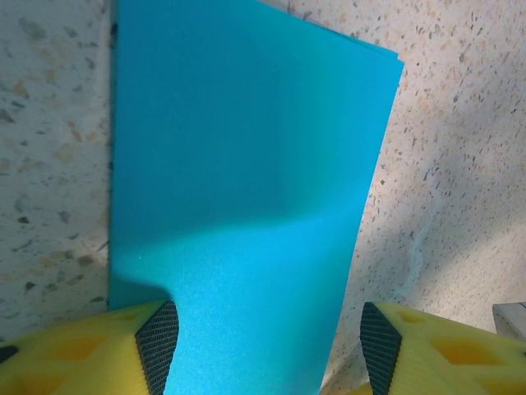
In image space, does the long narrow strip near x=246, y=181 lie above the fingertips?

Yes.

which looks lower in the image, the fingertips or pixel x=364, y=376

Pixel x=364, y=376.

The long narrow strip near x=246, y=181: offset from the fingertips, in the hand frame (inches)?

0.2 in to the left, 1.4 in up and 0.7 in forward.

